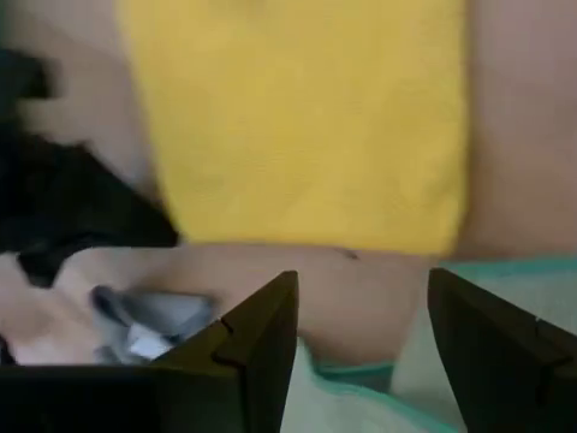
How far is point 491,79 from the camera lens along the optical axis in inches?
5.43

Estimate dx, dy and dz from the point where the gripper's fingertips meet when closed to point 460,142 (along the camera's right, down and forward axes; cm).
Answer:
(4.7, -4.8, 3.9)

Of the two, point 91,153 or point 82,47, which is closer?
point 91,153

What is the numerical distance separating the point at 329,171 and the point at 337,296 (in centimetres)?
6.6

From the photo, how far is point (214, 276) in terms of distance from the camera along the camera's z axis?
0.256 meters

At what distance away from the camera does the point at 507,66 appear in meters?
0.134

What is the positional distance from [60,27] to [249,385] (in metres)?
0.321

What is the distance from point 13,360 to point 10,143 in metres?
0.447

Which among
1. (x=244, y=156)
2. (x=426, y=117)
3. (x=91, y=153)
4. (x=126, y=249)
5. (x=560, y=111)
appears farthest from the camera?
(x=126, y=249)

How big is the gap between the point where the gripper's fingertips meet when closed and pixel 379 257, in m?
0.078

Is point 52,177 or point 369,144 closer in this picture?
point 369,144

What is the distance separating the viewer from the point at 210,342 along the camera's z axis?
6.6 cm

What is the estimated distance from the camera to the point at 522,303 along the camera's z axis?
0.460 ft

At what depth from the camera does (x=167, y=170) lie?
246 millimetres

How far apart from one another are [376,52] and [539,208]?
0.290 feet

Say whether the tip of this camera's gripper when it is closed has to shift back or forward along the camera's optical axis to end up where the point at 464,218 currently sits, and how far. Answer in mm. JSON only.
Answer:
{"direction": "forward", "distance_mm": 47}

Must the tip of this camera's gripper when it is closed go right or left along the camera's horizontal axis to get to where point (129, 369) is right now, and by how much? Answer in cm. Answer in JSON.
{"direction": "left", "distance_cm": 3.5}

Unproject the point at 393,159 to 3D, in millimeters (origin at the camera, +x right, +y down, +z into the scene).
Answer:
(45, -24, 163)

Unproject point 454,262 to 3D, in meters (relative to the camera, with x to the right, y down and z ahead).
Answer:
(0.071, 0.020, 0.161)

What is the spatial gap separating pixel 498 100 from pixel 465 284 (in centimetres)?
8.5

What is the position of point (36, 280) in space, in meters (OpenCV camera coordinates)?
(-0.171, 0.044, 0.281)

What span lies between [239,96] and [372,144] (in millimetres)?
76

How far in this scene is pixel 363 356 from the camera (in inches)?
7.91

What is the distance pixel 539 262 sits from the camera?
139 millimetres

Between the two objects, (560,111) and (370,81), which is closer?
(560,111)

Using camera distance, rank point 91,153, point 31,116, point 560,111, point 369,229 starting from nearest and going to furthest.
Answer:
point 560,111
point 369,229
point 91,153
point 31,116

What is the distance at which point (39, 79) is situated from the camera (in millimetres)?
189
